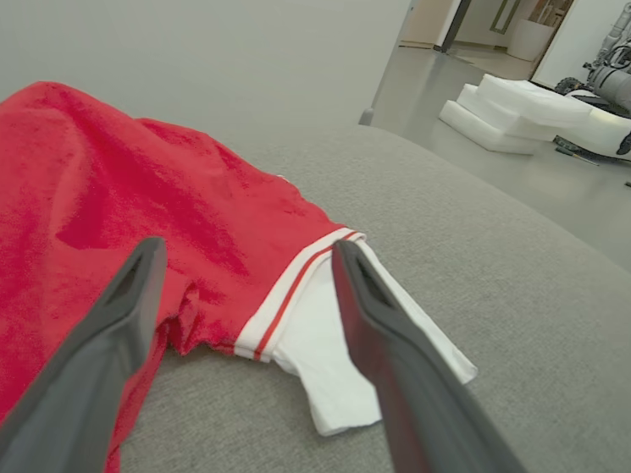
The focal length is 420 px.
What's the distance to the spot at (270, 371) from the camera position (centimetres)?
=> It's roughly 21.4 centimetres from the lens.
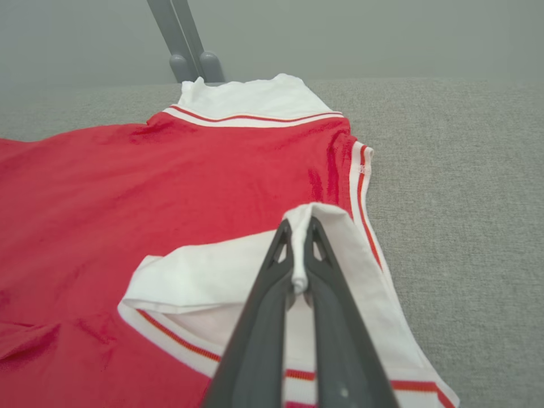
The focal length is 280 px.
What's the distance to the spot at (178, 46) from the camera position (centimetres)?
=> It's roughly 59.5 centimetres from the lens.
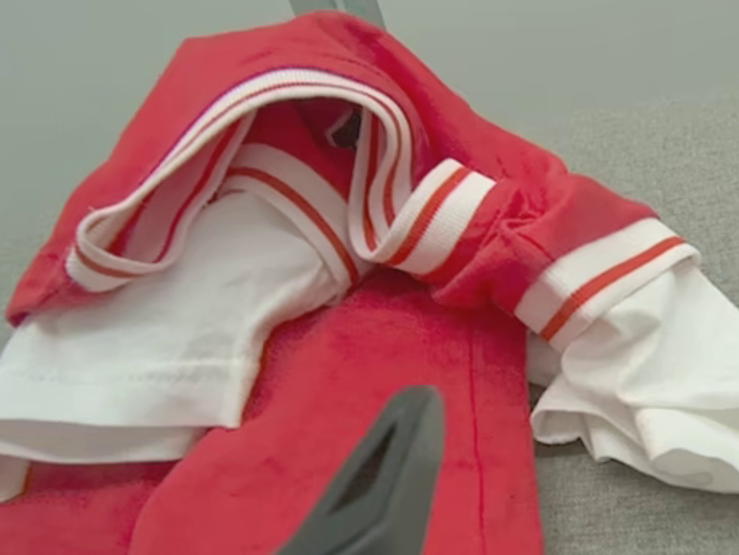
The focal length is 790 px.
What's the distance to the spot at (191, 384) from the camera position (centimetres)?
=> It's roughly 21.9 centimetres from the lens.
